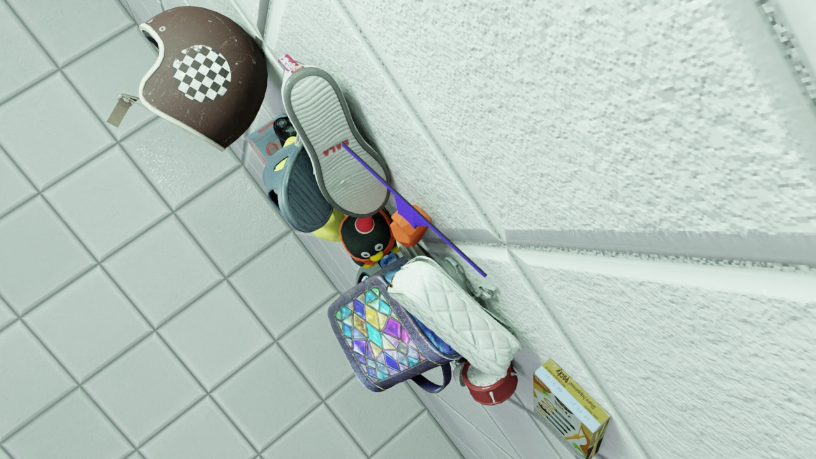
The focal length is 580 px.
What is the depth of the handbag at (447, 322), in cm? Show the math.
Edges: (401, 266), (510, 364)
Real span parallel to the image plane ≈ 20.7 cm
Span in the image = √((510 - 401)² + (364 - 266)²) = 147 px
Depth = focal length · real span / span in the image = 580 · 20.7 / 147 = 81.7 cm
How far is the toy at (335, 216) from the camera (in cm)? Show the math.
Edges: (283, 146), (340, 240)
Real span parallel to the image plane ≈ 20.5 cm
Span in the image = √((340 - 283)² + (240 - 146)²) = 110 px
Depth = focal length · real span / span in the image = 580 · 20.5 / 110 = 108.1 cm
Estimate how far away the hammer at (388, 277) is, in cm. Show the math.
Edges: (358, 271), (456, 352)
Real span parallel to the image plane ≈ 23.4 cm
Span in the image = √((456 - 358)² + (352 - 271)²) = 127 px
Depth = focal length · real span / span in the image = 580 · 23.4 / 127 = 106.9 cm
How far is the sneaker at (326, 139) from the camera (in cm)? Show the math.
Edges: (284, 55), (375, 213)
Real span parallel to the image plane ≈ 25.7 cm
Span in the image = √((375 - 284)² + (213 - 55)²) = 182 px
Depth = focal length · real span / span in the image = 580 · 25.7 / 182 = 81.9 cm
